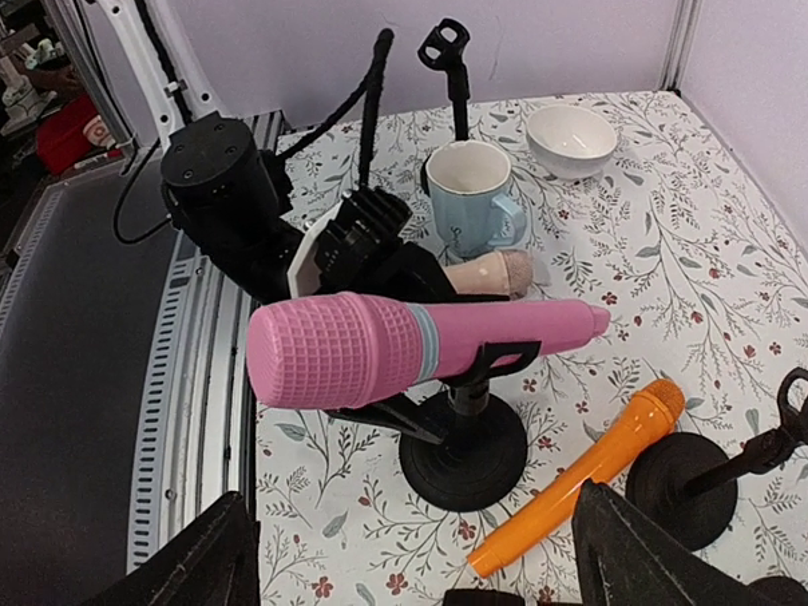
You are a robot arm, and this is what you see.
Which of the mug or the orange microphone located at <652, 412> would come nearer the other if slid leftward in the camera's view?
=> the orange microphone
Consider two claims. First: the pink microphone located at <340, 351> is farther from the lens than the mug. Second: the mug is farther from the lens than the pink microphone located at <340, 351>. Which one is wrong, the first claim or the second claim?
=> the first claim
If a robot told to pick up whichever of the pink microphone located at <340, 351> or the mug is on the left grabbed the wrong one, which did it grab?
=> the mug
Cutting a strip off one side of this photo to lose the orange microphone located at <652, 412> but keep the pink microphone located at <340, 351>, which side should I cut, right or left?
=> right
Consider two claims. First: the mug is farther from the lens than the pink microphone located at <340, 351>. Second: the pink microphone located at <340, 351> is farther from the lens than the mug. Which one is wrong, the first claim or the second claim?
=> the second claim
